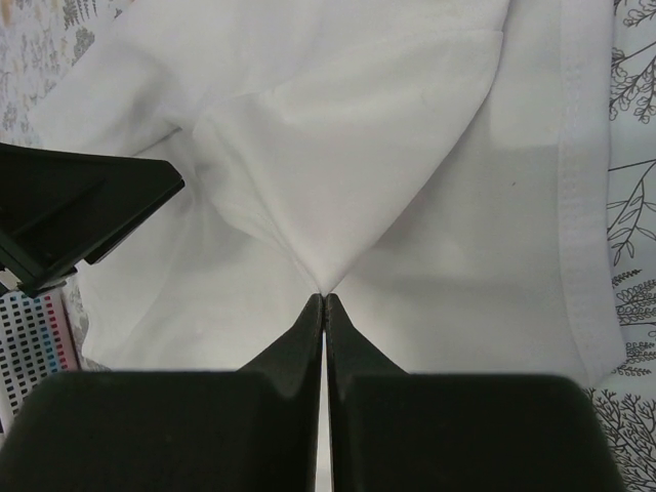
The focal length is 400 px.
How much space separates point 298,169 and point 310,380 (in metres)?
0.14

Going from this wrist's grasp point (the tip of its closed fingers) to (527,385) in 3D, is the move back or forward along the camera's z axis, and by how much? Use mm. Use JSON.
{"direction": "back", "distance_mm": 116}

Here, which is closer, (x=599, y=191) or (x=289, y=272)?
(x=599, y=191)

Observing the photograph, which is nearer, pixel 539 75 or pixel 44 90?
pixel 539 75

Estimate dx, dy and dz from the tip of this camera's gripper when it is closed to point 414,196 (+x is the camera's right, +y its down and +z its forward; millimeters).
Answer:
(38, -42, 23)

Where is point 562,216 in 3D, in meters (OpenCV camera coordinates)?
(0.083, -0.012, 0.142)

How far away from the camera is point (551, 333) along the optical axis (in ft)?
0.50

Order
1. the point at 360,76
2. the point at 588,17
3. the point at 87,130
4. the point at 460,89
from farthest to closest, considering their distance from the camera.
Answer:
the point at 87,130 > the point at 360,76 > the point at 460,89 > the point at 588,17

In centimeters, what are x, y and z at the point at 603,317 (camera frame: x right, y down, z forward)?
(9.6, 2.3, 13.9)

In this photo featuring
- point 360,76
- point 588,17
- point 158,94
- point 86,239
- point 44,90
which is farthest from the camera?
point 44,90

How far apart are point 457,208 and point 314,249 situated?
2.64 inches

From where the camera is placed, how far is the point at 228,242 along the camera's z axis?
28.3 cm

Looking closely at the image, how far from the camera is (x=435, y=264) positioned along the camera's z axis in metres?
0.18

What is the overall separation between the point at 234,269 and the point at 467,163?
0.18m

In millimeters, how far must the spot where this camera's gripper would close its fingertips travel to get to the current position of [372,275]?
60

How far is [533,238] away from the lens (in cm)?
15.0

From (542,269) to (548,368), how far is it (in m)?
0.04

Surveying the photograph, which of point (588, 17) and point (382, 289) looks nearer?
point (588, 17)

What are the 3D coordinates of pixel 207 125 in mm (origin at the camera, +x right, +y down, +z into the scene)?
(-70, -72, 232)

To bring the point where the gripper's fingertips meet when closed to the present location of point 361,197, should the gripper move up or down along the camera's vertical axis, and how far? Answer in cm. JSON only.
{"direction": "up", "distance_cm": 4.3}

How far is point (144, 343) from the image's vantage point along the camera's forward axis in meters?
0.42

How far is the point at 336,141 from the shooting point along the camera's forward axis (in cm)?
18.7

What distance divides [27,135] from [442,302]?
0.65 m

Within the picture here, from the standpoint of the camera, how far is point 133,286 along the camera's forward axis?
41.0cm

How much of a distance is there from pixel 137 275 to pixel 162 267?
2.27 inches

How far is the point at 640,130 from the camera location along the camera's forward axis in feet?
0.41

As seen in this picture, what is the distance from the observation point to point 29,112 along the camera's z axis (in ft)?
1.74
